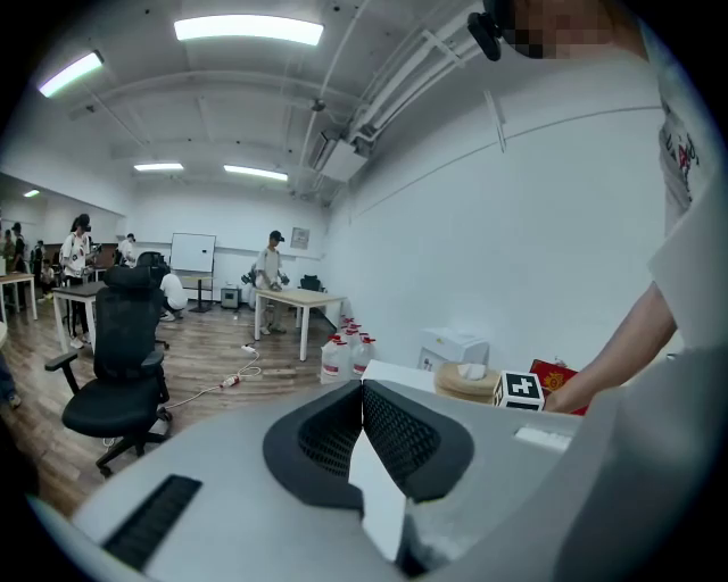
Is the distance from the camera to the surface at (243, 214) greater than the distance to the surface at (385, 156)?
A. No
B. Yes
B.
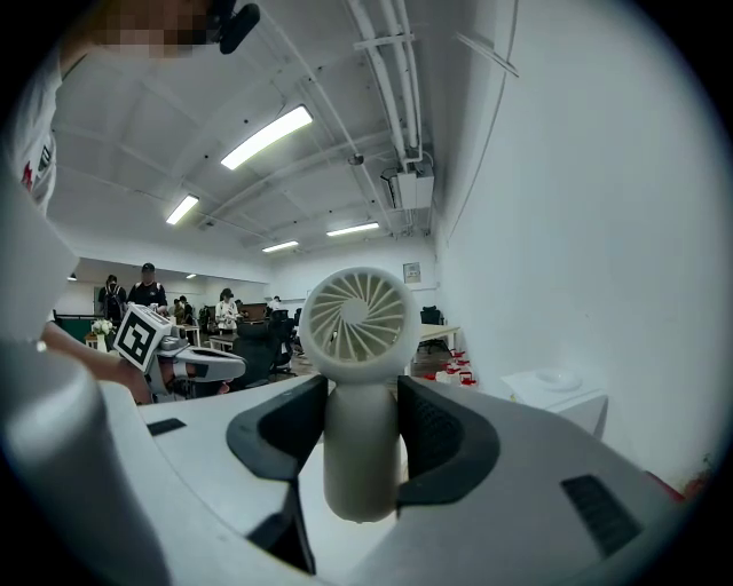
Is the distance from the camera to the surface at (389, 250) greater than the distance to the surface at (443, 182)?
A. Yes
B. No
A.
